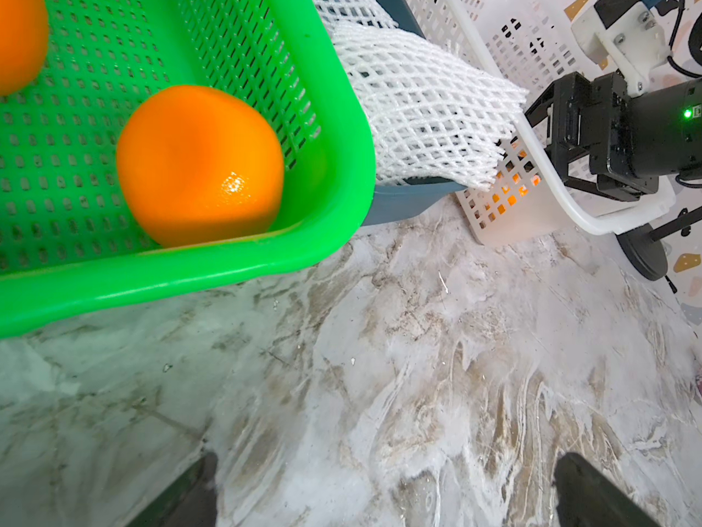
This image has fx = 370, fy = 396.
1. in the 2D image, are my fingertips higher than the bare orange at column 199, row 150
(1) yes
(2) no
2
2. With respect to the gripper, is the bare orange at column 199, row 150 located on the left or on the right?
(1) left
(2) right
1
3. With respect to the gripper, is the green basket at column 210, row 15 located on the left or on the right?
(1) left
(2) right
1
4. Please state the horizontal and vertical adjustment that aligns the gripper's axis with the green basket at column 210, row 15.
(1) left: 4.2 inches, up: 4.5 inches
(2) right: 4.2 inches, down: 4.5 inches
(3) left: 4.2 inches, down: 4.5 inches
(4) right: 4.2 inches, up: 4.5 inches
1
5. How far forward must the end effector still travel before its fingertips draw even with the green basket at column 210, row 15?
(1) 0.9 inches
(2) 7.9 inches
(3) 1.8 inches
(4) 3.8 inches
2
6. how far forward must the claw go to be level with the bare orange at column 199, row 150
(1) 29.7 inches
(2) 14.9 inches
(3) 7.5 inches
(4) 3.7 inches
4
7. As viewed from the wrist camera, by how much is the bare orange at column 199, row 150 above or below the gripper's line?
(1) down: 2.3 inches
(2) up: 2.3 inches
2
